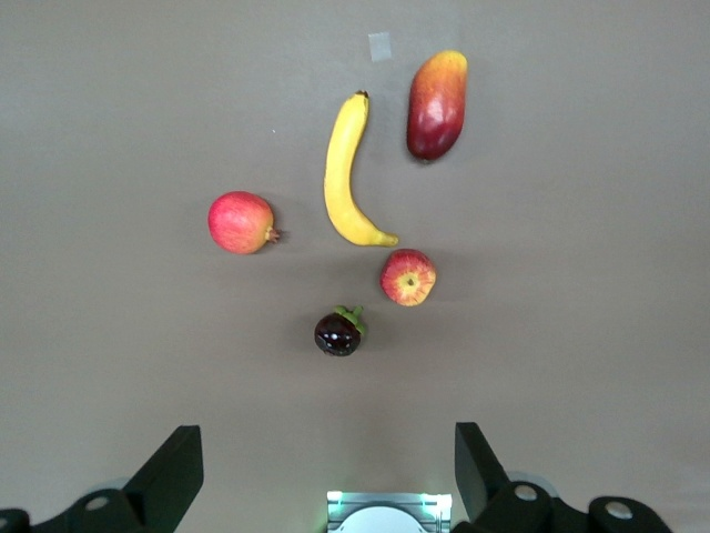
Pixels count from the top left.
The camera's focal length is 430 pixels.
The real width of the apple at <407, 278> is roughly 0.063m.
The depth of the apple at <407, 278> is 0.518m.
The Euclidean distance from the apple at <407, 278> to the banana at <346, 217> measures 0.105m.
